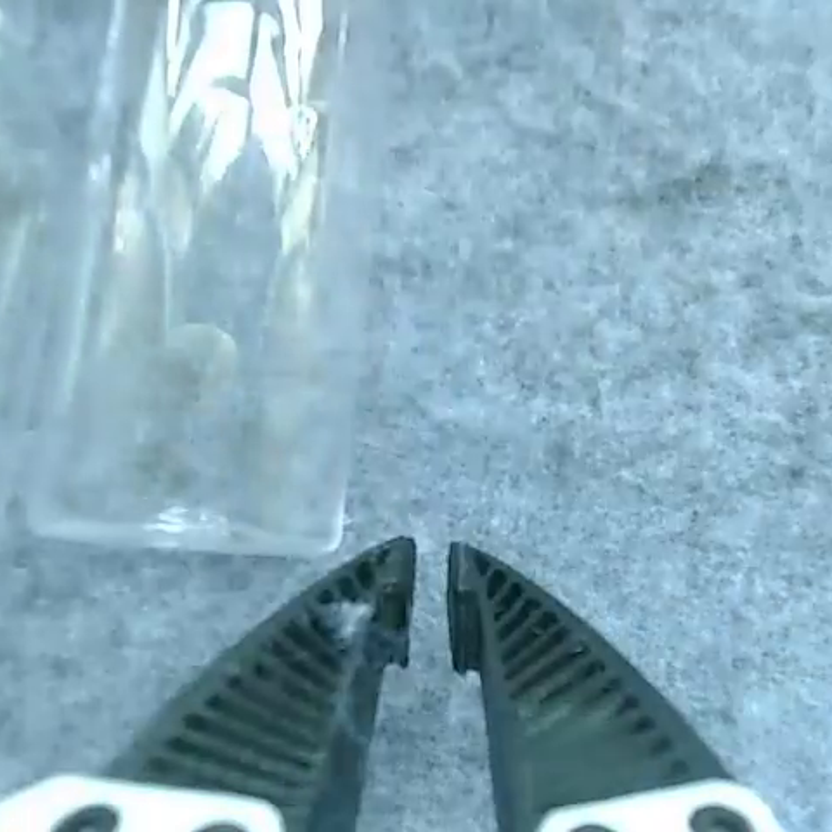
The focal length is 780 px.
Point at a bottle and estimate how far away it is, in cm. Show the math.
Position in the image: (195, 432)
Edges: (88, 257), (362, 287)
Size in pixels = √((362 - 88)² + (287 - 257)²) = 276 px
True size ≈ 4.7 cm
Depth = focal length × true size / size in pixels = 780 × 4.7 / 276 = 13.3 cm
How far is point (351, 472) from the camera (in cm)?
13.4
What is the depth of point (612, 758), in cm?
8.2
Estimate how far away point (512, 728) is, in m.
0.086
